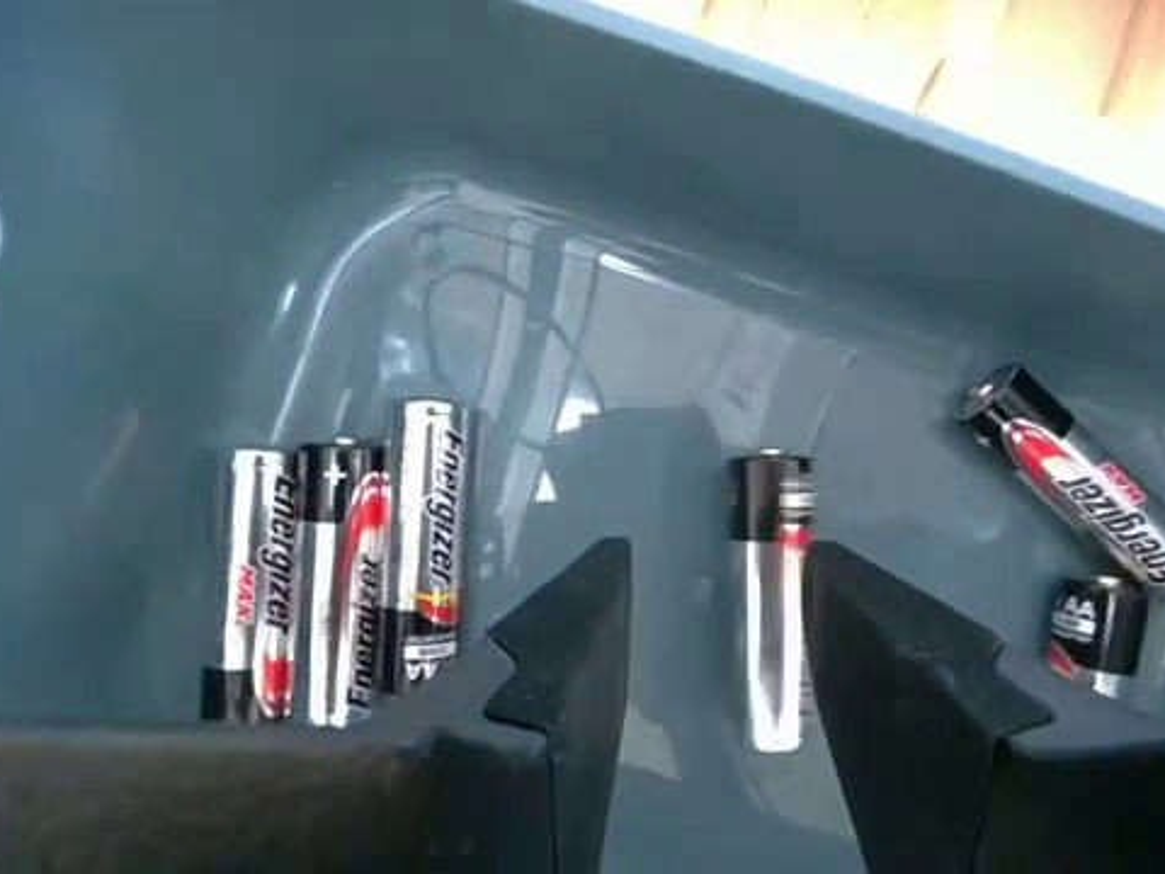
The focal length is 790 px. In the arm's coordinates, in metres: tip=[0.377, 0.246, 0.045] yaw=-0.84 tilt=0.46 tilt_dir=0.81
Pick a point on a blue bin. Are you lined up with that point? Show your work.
Blue bin: at (134, 316)
Spot straight below the gripper: (715, 571)
Error right in the picture ≈ -0.083 m
Error up in the picture ≈ 0.038 m
Picture right, in the arm's axes = (cos(yaw), sin(yaw)) = (cos(-0.84), sin(-0.84)) = (0.667, -0.745)
Picture up, in the arm's axes = (-sin(yaw), cos(yaw)) = (0.745, 0.667)
Move = error right · picture right + error up · picture up = -0.083 · (0.667, -0.745) + 0.038 · (0.745, 0.667) = (-0.027, 0.087) m
Target = tip + move = (0.377, 0.246) + (-0.027, 0.087) = (0.350, 0.333) m
Distance to move = √((-0.027)² + 0.087²) = 0.091 m
Lined up (within 0.02 m)? 0.091 ≥ 0.02, so no
